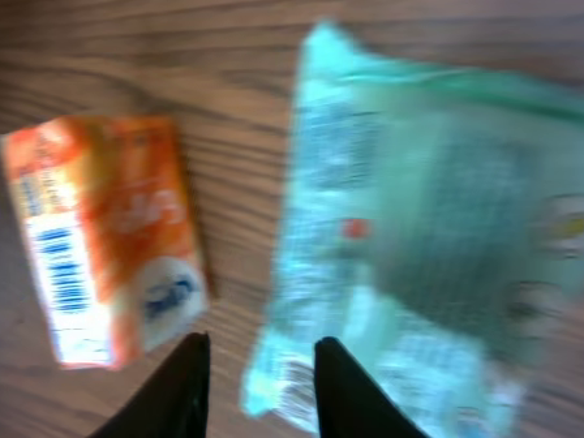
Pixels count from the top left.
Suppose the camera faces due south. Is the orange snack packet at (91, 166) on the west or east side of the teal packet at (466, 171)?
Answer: East.
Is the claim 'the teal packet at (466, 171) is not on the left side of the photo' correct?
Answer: Yes.
